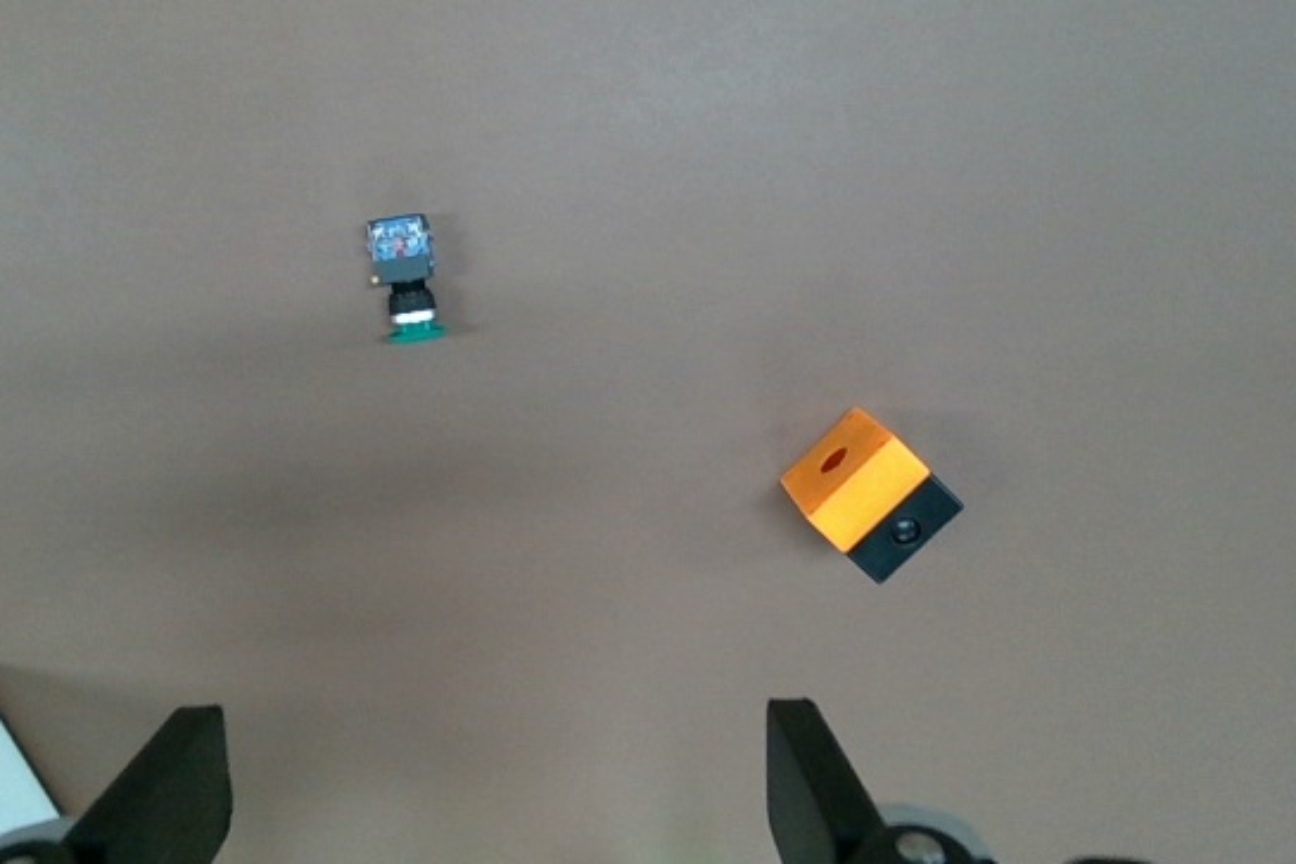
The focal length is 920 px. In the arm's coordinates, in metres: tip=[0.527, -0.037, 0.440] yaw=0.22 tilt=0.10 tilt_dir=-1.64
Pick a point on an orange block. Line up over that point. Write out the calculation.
Orange block: pixel (855, 473)
Going straight down, the gripper lands at: (553, 332)
Gap right in the image: about 0.181 m
Gap up in the image: about -0.076 m
Image right, in the arm's axes = (cos(yaw), sin(yaw)) = (cos(0.22), sin(0.22)) = (0.976, 0.218)
Image up, in the arm's axes = (-sin(yaw), cos(yaw)) = (-0.218, 0.976)
Move = gap right * image right + gap up * image up = 0.181 * (0.976, 0.218) + (-0.076) * (-0.218, 0.976) = (0.193, -0.035) m
New position = tip + move = (0.527, -0.037) + (0.193, -0.035) = (0.720, -0.072) m
Length of the move = sqrt(0.193^2 + (-0.035)^2) = 0.196 m
Lined up to begin with (within 0.02 m)? 0.196 >= 0.02, so no
